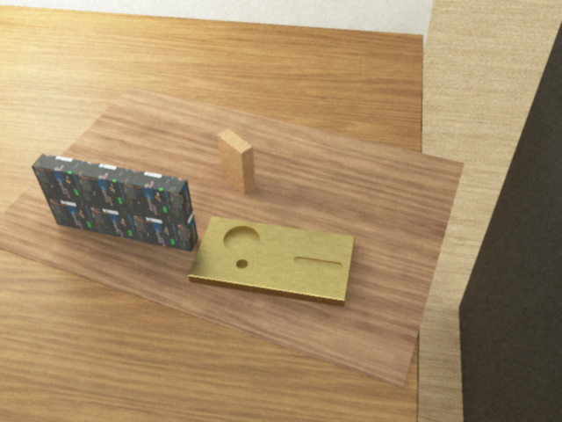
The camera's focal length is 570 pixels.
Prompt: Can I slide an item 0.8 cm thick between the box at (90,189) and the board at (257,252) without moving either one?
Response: Yes

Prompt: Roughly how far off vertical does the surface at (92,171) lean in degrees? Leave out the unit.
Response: 89

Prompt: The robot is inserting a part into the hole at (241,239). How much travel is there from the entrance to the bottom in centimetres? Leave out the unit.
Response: 0.8

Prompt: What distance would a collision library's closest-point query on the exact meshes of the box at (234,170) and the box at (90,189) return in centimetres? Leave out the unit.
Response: 10.0

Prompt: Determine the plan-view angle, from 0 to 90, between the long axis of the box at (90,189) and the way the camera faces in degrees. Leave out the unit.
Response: 73

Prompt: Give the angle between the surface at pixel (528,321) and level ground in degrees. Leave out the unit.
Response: 90

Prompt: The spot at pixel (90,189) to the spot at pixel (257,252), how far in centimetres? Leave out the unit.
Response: 22.2

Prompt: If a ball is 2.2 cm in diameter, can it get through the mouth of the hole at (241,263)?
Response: No

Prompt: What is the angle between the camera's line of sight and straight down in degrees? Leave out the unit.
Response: 44

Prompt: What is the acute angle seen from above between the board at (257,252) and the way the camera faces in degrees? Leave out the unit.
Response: 77

